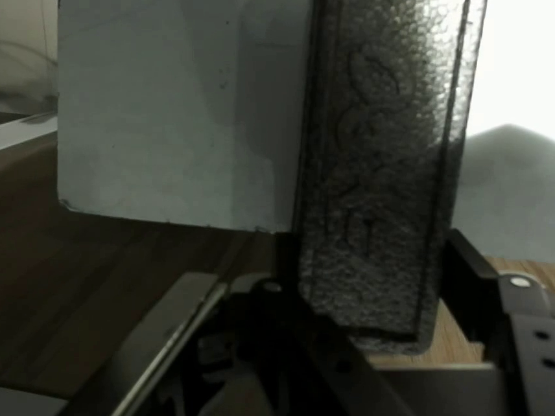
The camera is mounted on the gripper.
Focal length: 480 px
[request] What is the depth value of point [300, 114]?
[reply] ~0.175 m.
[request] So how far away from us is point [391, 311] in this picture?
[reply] ~0.156 m.
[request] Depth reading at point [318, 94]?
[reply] ~0.149 m.
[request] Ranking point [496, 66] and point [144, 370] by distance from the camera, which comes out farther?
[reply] Point [496, 66].
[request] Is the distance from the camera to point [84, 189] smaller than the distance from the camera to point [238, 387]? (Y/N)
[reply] Y.
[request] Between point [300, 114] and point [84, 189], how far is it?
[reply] ~0.089 m.
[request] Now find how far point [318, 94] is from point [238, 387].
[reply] ~0.252 m.
